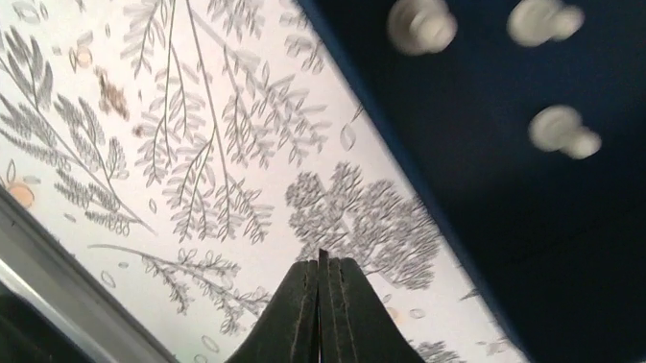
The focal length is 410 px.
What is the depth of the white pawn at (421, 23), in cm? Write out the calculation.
Physical size ≈ 2.1 cm
Edges: (391, 41), (448, 8)
Apparent size = √((448 - 391)² + (41 - 8)²) = 66 px
Distance = focal length · physical size / apparent size = 410 · 2.1 / 66 = 13.0 cm
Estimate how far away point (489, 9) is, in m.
0.140
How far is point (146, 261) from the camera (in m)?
0.178
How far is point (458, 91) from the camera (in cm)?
15.0
